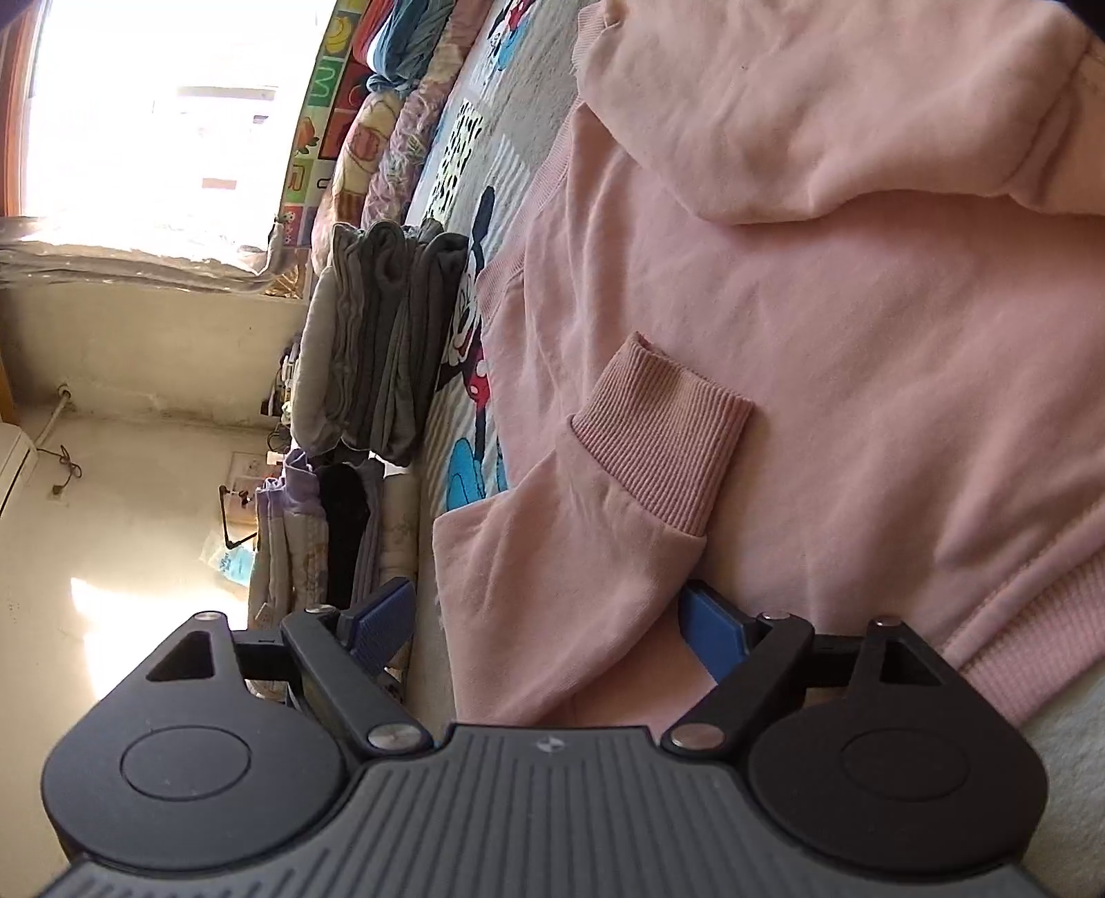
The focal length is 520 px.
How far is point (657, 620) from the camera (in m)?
0.149
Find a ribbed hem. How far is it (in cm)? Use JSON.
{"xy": [661, 428], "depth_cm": 15.4}
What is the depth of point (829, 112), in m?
0.090
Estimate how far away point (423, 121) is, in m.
0.968
